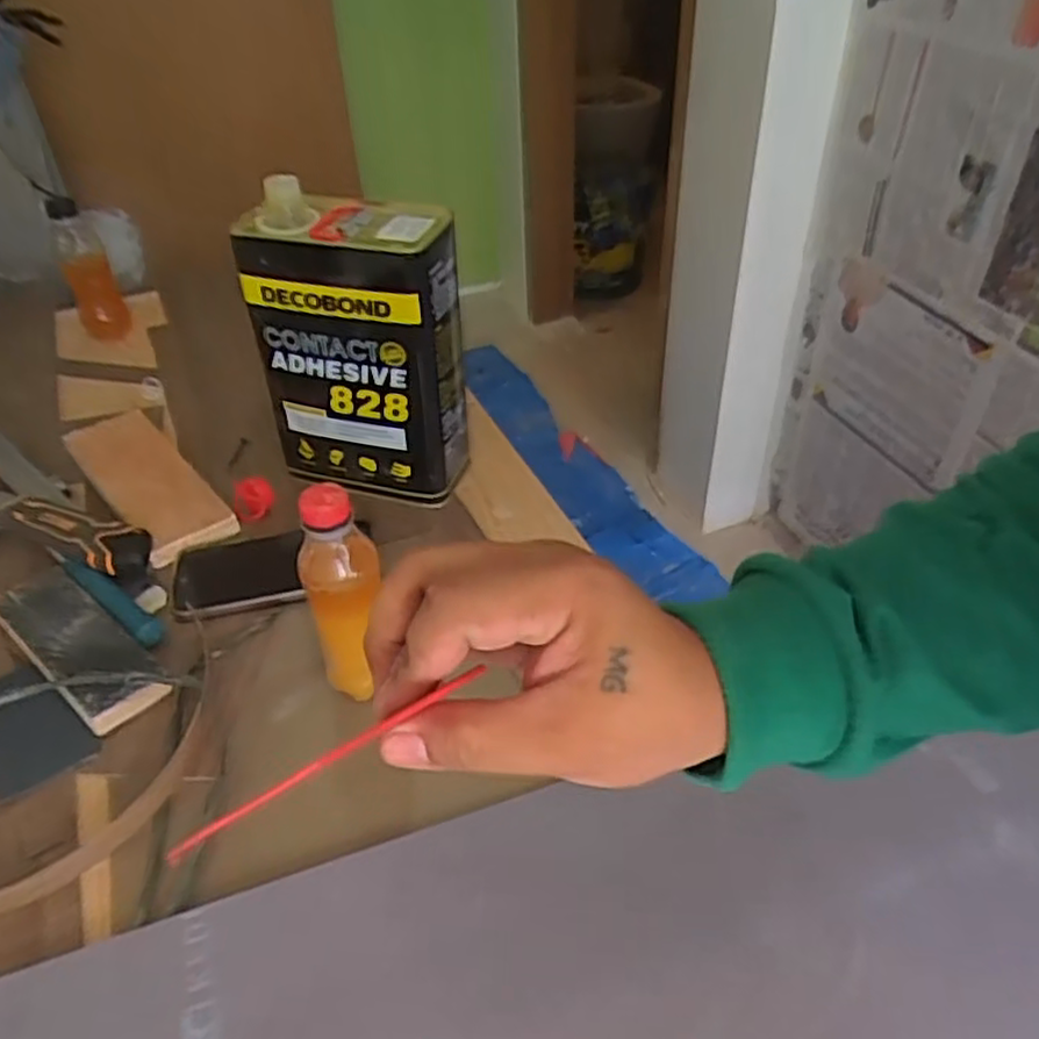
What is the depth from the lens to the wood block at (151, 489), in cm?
79.7
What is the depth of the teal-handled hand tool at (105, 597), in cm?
68.1
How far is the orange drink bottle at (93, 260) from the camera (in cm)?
99.7
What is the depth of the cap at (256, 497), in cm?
76.2
